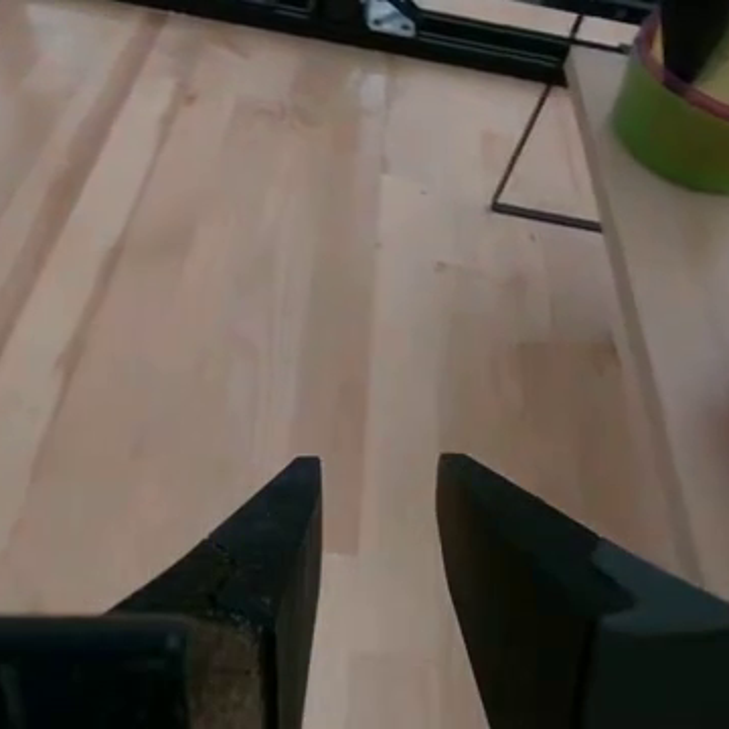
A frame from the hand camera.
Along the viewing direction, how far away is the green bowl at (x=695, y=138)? Approximately 34 cm.
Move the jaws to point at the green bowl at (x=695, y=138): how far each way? Adjust 19 cm right and 5 cm up.
